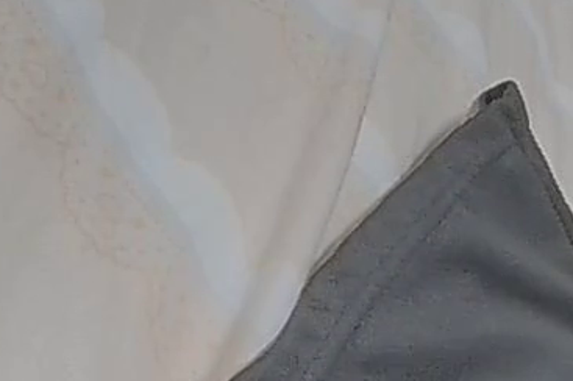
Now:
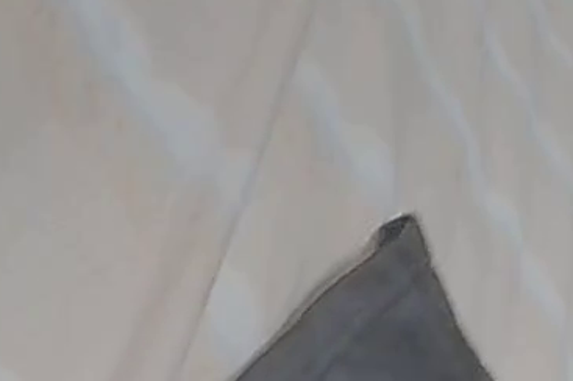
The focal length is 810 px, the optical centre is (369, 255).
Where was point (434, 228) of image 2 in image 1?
[527, 98]
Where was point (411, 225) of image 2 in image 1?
[511, 90]
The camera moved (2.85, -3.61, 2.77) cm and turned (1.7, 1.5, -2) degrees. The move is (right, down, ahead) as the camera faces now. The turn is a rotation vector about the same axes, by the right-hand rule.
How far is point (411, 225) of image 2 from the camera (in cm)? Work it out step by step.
Same point in image 1: (511, 90)
Lens distortion: small
Corrected for the turn = (511, 90) rotated by (-1.7, -1.5, 2) degrees = (494, 120)
Disparity in y = 120 − 225 = -105 px
Pixels from centre = 120 − 255 = -135 px
Depth = (focal length × move down − pixels from centre × move ahead) / disparity = (810 × (-3.61) − (-135) × 2.77) / (-105) = (-2924.1 − (-373.95)) / (-105) = -2550.15 / (-105) = 24.3 cm
